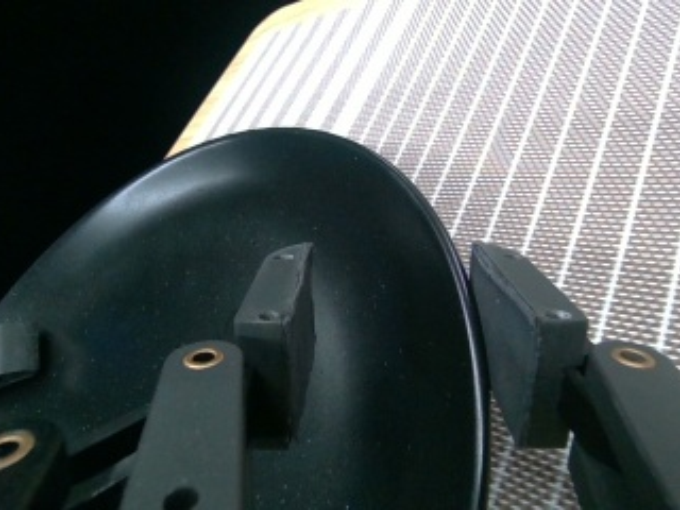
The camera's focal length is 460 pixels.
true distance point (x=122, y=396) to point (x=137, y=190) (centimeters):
9.4
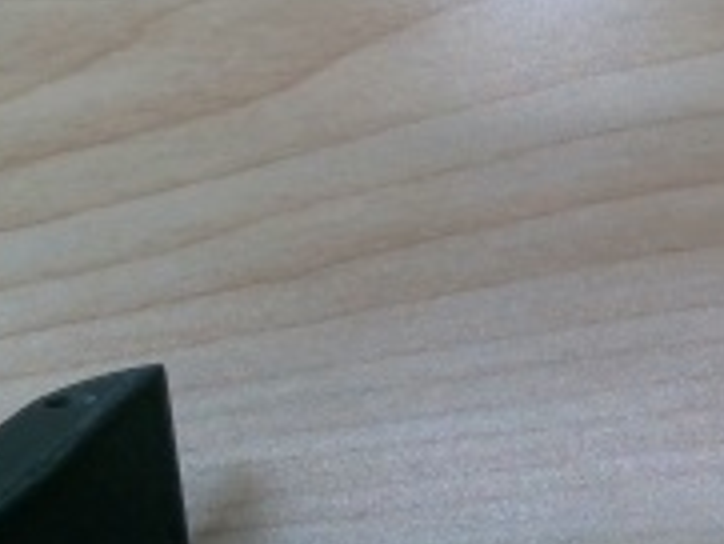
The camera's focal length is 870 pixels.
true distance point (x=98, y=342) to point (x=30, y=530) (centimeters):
5.3
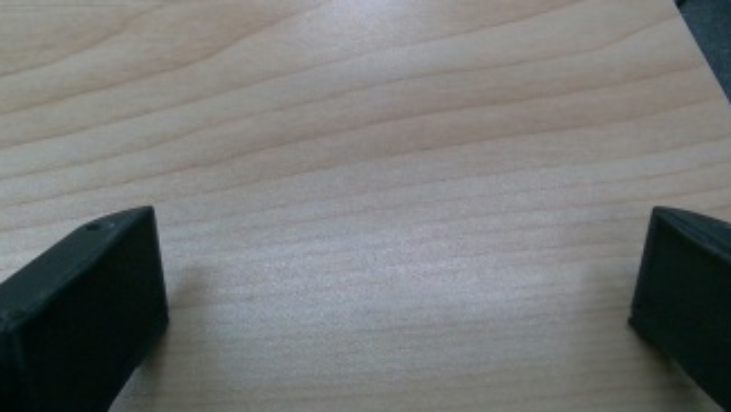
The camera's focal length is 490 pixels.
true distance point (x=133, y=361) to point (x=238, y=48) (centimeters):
8.4
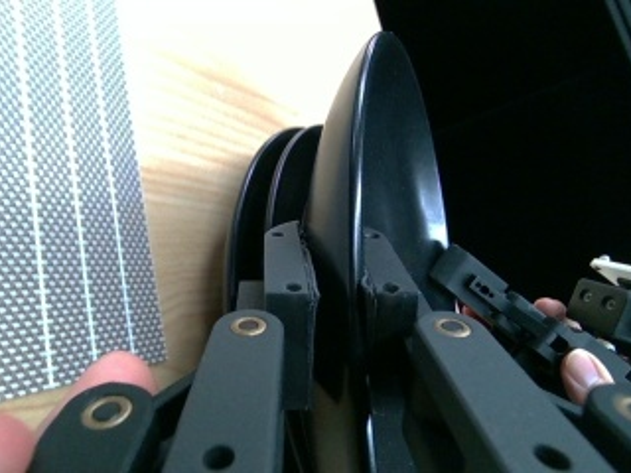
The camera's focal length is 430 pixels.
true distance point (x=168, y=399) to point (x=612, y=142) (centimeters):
134.4
